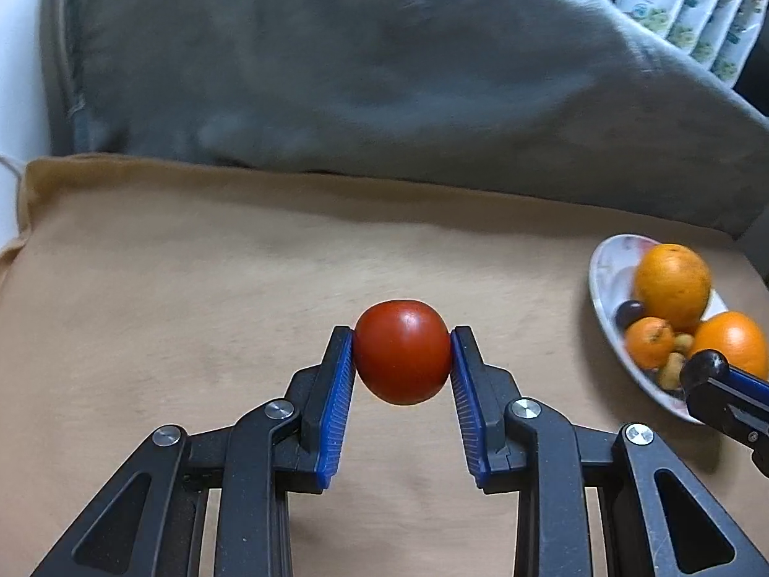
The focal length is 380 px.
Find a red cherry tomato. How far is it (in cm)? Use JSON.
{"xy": [401, 346], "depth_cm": 10.2}
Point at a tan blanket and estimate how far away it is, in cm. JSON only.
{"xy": [154, 293], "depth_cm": 18.4}
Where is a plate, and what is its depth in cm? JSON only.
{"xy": [614, 262], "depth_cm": 27.0}
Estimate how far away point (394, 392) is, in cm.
10.3
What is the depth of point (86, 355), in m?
0.143
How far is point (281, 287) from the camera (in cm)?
21.2
